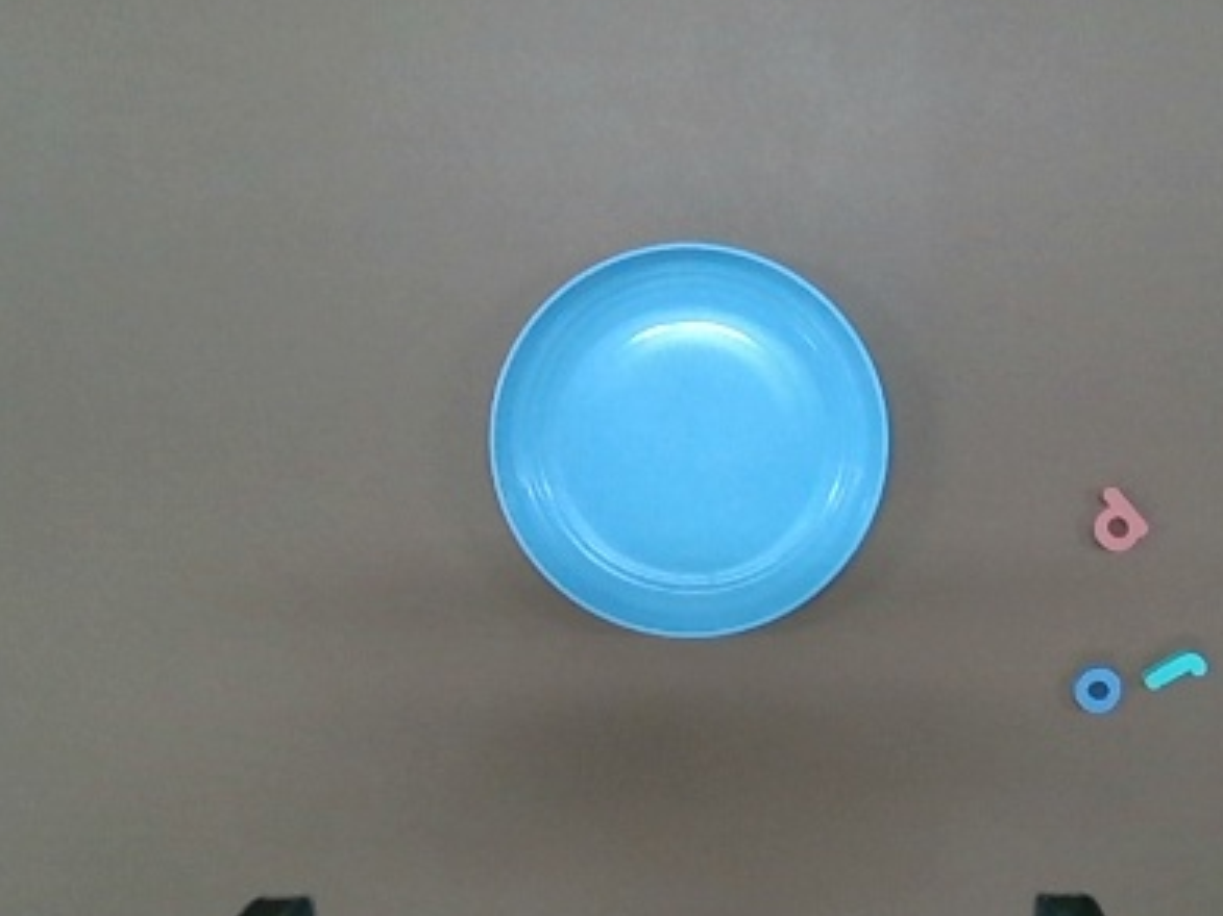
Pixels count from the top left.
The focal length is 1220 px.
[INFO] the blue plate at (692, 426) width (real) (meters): 0.197
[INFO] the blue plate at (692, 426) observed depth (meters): 0.623
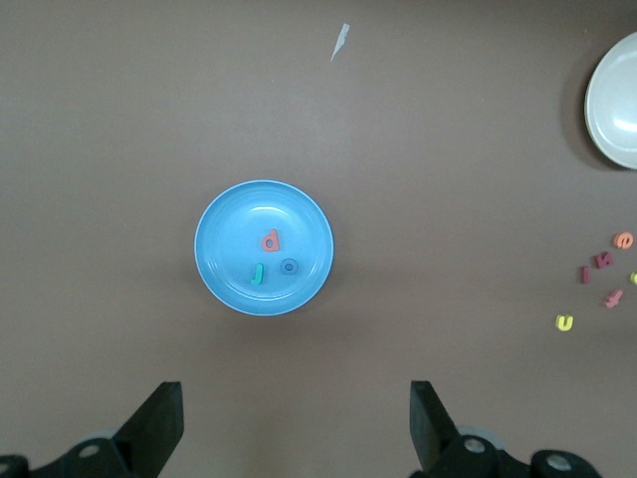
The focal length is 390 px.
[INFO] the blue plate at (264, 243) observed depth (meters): 0.571
